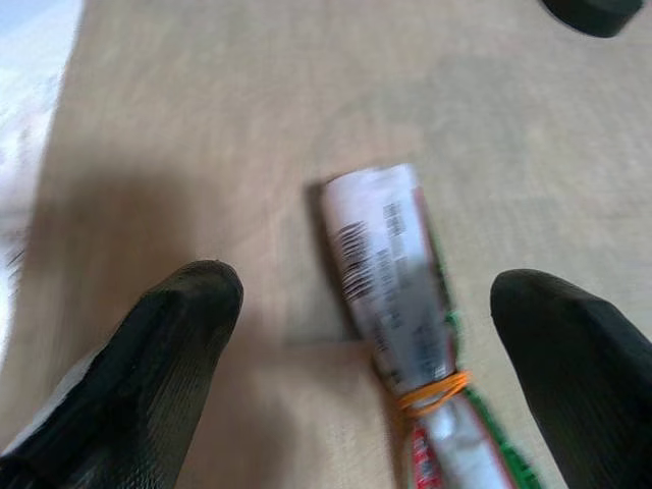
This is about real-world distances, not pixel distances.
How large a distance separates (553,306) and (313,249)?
103mm

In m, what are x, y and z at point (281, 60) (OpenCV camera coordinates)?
(-0.025, -0.096, 0.218)

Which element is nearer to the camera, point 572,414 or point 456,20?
point 572,414

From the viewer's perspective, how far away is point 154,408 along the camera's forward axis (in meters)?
0.062

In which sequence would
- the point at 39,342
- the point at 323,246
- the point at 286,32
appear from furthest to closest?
1. the point at 286,32
2. the point at 323,246
3. the point at 39,342

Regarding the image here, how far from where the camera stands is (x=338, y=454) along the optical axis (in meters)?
0.134

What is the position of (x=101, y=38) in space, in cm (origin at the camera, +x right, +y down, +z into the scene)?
(-11.1, -10.0, 20.1)

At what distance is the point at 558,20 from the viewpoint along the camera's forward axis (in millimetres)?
286

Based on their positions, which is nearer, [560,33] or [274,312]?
[274,312]

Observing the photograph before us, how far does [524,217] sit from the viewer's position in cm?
19.8

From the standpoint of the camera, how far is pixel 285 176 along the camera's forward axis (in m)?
0.182

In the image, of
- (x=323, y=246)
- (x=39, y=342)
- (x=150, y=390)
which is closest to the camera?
(x=150, y=390)

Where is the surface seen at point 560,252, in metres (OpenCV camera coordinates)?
(0.107, 0.004, 0.193)

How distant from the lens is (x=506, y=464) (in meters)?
0.118

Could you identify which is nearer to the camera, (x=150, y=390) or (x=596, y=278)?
(x=150, y=390)

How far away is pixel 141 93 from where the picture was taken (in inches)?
7.46

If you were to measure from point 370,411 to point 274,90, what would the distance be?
0.505ft

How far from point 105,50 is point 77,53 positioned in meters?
0.012

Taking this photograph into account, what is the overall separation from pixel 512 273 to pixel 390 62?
0.570 feet

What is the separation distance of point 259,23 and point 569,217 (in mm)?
193

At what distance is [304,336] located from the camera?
0.150 meters

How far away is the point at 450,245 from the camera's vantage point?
18.3 cm

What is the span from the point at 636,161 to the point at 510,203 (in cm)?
9.6
